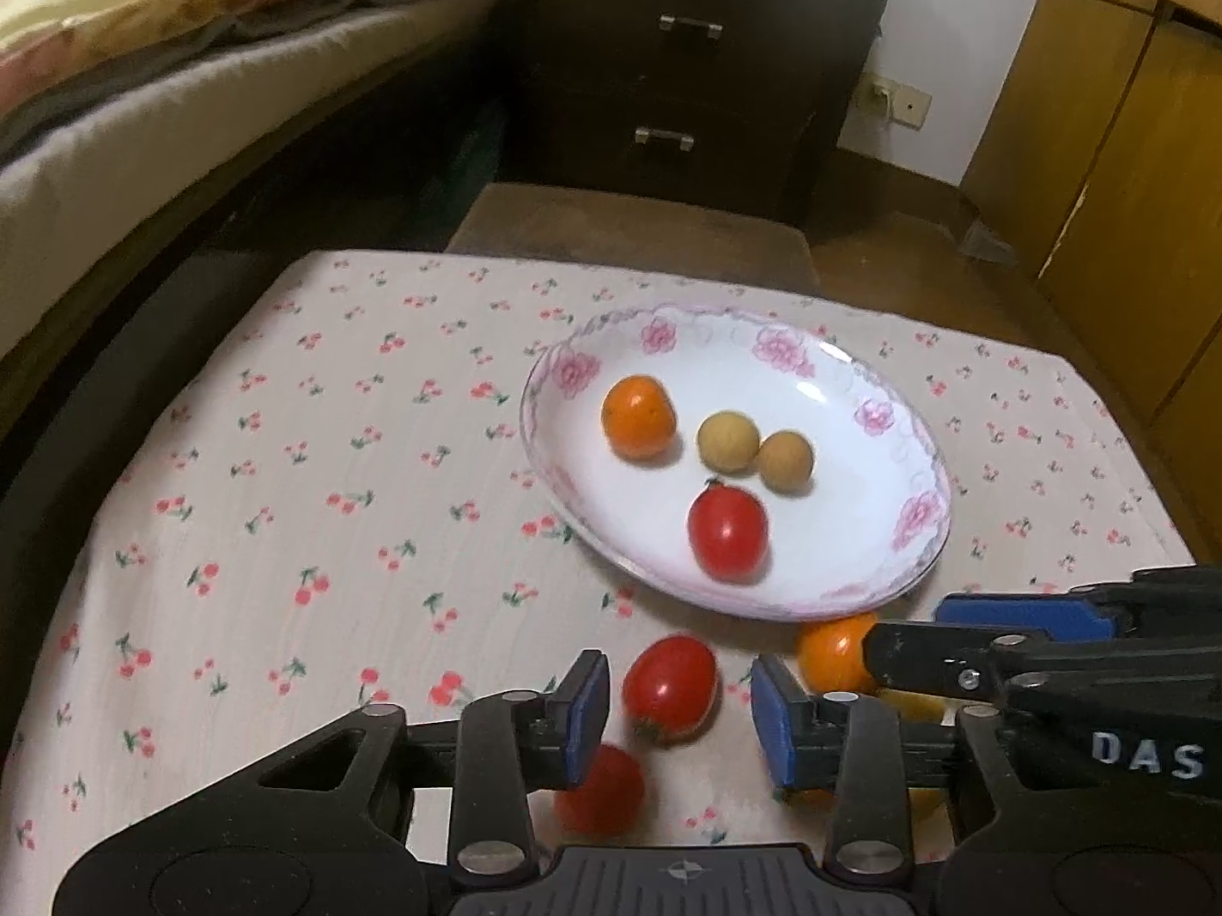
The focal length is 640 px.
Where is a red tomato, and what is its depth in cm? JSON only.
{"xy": [674, 677], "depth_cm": 19.5}
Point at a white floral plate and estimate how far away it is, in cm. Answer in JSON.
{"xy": [850, 546], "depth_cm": 26.7}
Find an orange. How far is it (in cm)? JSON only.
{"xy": [635, 414], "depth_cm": 25.7}
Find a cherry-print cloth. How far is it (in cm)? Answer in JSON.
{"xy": [335, 526], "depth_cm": 22.4}
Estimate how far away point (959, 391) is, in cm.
38.3
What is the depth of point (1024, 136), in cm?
102.6
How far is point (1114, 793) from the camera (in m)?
0.062
